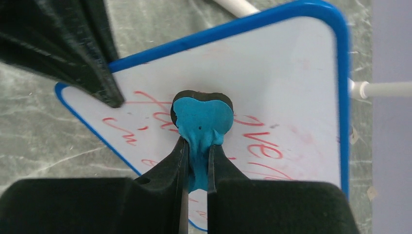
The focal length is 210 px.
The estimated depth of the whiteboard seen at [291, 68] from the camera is 4.4 inches.
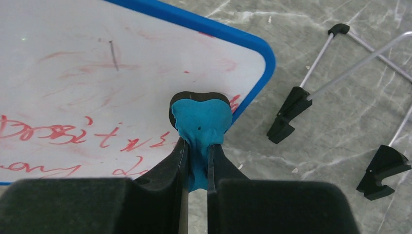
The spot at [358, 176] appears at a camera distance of 11.3 inches.
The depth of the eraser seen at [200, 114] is 4.8 inches.
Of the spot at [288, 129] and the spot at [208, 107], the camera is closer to the spot at [208, 107].
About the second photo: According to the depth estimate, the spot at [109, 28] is 3.8 inches from the camera.
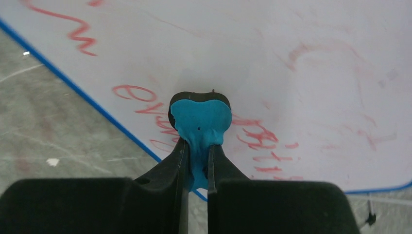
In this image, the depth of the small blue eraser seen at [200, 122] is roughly 4.8 inches.
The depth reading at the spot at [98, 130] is 8.6 inches.
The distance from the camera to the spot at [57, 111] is 8.0 inches.
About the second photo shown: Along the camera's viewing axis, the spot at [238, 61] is 4.7 inches out.
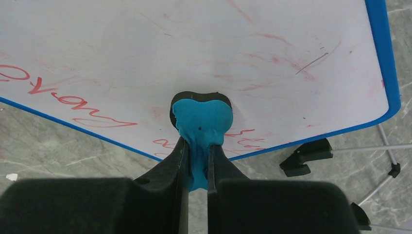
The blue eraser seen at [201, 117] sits 4.8 inches from the camera.
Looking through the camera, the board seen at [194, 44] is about 4.1 inches away.
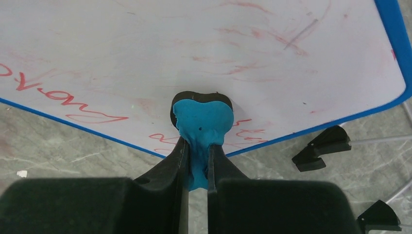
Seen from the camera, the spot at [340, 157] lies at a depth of 11.2 inches.
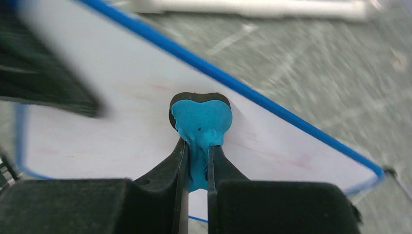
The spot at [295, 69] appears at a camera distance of 14.2 inches.
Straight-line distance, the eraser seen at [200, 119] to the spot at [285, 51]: 11.7 inches.
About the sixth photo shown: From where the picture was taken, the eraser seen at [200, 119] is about 4.8 inches away.
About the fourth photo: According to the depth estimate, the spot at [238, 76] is 4.6 inches from the camera.
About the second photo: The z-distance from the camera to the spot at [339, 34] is 10.7 inches.
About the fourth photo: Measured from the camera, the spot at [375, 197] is 14.0 inches away.
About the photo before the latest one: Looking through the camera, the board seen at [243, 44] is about 3.9 inches away.
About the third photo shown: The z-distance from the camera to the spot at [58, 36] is 7.7 inches.
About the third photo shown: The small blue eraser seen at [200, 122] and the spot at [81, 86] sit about 6.0 inches from each other.
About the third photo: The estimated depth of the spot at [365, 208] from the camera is 15.7 inches.
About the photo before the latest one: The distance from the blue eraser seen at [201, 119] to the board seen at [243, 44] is 1.9 inches.
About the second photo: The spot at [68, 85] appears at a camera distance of 4.6 inches.
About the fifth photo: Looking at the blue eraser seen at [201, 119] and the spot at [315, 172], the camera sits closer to the blue eraser seen at [201, 119].
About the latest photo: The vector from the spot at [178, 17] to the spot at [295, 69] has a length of 8.4 inches.
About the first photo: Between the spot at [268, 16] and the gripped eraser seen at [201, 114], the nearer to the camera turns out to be the spot at [268, 16].
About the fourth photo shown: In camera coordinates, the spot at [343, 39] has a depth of 3.9 inches.
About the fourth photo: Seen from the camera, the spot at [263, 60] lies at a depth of 4.3 inches.
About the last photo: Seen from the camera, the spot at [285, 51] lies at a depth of 14.2 inches.
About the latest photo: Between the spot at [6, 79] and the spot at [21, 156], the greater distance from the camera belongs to the spot at [21, 156].
